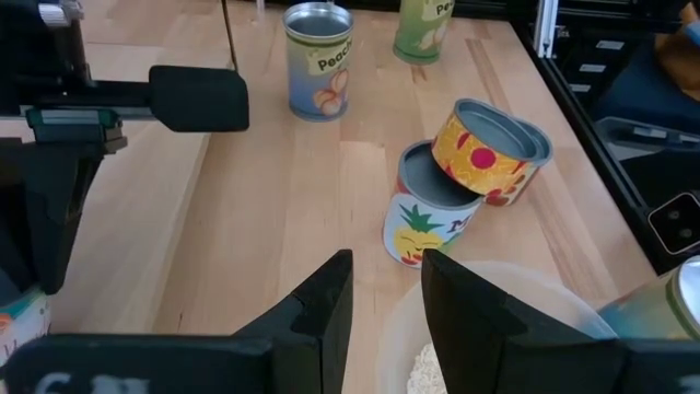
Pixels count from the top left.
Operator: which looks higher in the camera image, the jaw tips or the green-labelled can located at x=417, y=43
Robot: the green-labelled can located at x=417, y=43
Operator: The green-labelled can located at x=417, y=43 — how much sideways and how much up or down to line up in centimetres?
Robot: right: 7.1, then up: 9.1
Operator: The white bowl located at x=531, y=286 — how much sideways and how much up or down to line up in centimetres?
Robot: right: 11.3, then down: 8.5
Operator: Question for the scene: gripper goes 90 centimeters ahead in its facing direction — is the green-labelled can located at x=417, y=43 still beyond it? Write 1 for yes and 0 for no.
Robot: 0
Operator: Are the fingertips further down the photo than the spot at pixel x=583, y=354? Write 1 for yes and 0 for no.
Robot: 0
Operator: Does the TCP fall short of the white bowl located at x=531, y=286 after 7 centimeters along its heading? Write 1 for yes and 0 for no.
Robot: 1
